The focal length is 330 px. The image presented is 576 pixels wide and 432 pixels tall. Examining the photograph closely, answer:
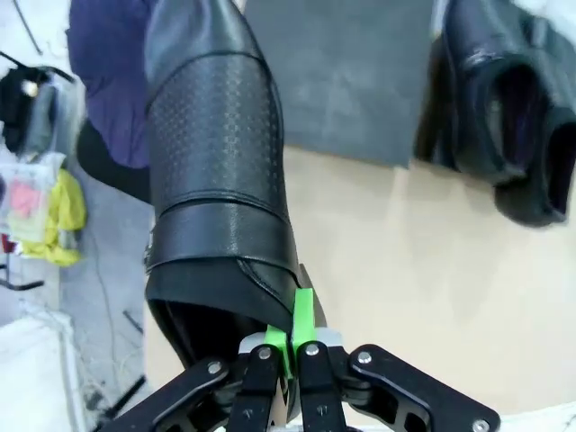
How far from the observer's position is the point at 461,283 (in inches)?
16.08

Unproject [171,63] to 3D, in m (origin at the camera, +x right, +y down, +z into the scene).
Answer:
(-0.057, -0.076, 0.137)

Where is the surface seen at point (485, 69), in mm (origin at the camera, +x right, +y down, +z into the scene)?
(179, -139, 239)

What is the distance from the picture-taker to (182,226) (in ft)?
0.392

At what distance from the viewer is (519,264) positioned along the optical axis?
0.408 metres

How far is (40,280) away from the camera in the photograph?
1.314 meters

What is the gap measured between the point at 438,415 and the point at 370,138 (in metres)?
0.303

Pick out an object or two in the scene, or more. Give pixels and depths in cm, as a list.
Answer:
- black shiny shoe (217, 172): 12.4 cm

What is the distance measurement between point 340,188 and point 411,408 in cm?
34.0

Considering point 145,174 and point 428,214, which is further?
point 145,174

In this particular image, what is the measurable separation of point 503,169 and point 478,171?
0.121 feet

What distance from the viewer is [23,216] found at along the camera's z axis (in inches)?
43.89

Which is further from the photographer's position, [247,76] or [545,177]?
[545,177]

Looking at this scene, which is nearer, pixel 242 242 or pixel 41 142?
pixel 242 242

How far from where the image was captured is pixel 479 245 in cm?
40.7

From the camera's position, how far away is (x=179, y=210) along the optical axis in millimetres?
122

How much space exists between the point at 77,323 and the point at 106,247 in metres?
0.451

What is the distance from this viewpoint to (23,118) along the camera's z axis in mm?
1089
